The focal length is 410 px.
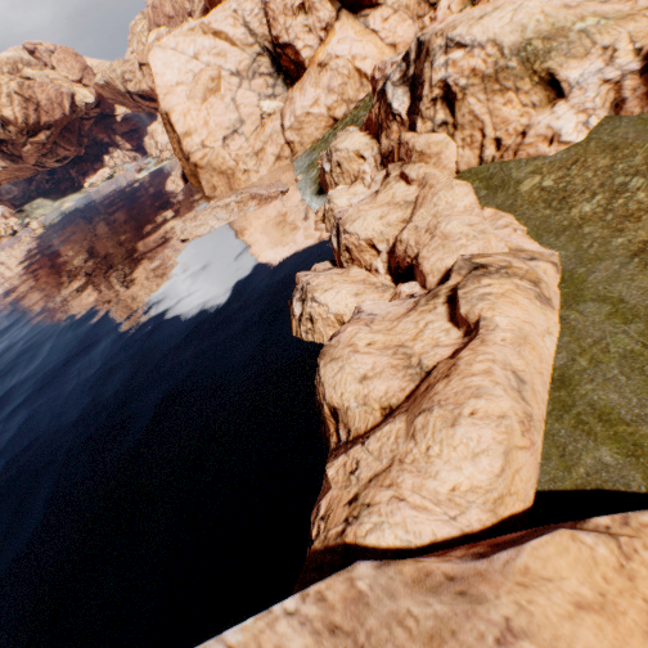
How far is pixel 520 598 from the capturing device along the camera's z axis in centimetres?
607

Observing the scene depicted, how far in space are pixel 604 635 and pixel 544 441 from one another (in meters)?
6.83

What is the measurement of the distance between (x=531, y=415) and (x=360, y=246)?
14816 millimetres

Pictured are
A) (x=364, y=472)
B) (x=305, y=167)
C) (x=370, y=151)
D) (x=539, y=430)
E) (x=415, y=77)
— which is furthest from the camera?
(x=305, y=167)

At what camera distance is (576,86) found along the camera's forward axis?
20086 mm

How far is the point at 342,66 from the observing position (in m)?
48.1

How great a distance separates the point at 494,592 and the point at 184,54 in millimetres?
67881

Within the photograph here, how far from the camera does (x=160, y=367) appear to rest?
25962mm

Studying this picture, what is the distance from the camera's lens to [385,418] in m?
11.6

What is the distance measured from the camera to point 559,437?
39.7 feet

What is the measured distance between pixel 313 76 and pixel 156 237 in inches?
1132

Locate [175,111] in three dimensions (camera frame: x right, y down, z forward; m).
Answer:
(-20.61, -29.52, 54.20)

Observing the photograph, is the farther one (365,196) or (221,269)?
(221,269)

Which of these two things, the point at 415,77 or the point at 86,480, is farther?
the point at 415,77

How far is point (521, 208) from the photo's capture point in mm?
19237

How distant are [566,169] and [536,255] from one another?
6134 mm

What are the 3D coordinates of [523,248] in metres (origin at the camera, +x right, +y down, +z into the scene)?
(7.82, -3.02, 16.40)

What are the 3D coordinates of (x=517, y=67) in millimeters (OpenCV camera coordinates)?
(9966, -13323, 20935)

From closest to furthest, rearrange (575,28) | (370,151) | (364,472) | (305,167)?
(364,472) < (575,28) < (370,151) < (305,167)

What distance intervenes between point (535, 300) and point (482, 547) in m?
8.82

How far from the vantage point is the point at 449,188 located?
1967cm

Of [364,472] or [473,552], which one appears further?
[364,472]

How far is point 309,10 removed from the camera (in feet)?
164
